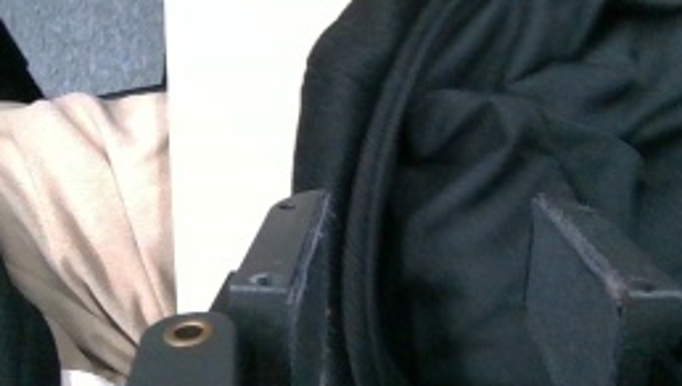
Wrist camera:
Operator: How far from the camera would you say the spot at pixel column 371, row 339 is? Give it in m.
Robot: 0.125 m.
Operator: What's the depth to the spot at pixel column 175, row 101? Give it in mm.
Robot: 221 mm.
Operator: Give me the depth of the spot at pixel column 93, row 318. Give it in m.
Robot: 0.304 m.
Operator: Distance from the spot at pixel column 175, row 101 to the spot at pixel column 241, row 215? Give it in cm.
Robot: 5.5 cm.
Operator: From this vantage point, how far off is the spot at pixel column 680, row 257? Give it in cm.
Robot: 13.8 cm.
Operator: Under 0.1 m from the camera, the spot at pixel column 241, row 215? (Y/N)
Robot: N.
